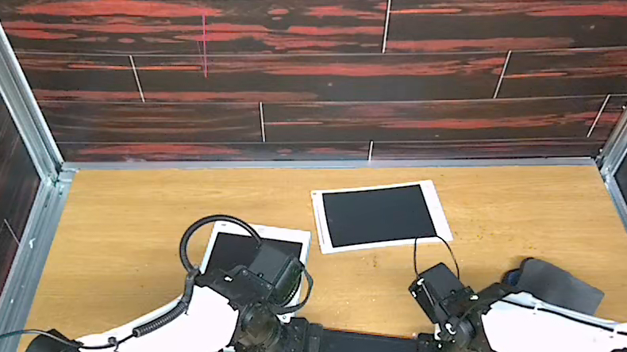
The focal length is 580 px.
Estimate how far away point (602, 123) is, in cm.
118.2
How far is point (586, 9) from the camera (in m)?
0.97
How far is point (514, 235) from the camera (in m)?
1.11
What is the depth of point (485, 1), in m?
0.96
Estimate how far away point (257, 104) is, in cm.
112.4
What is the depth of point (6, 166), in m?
1.09
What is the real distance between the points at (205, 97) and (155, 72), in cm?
10.5
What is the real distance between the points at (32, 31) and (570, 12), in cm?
92.0
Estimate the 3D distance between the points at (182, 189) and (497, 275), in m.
0.64
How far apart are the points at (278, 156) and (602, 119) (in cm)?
66.5
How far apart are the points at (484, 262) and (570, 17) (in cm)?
44.6
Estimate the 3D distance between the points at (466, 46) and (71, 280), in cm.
81.7
